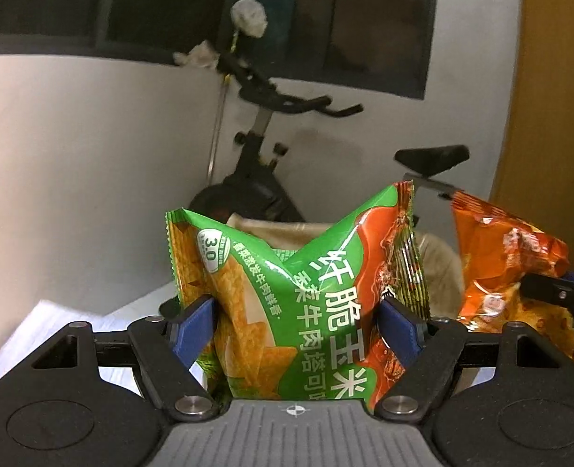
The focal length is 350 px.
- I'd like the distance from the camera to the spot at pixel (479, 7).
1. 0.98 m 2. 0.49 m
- 1. 0.98 m
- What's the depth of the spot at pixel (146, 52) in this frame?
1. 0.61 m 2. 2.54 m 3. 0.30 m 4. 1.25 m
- 4. 1.25 m
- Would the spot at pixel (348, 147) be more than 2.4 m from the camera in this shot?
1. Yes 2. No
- 2. No
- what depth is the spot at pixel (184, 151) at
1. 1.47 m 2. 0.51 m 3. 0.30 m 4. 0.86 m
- 1. 1.47 m
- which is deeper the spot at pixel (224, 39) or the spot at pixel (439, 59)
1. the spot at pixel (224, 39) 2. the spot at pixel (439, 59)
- 1. the spot at pixel (224, 39)
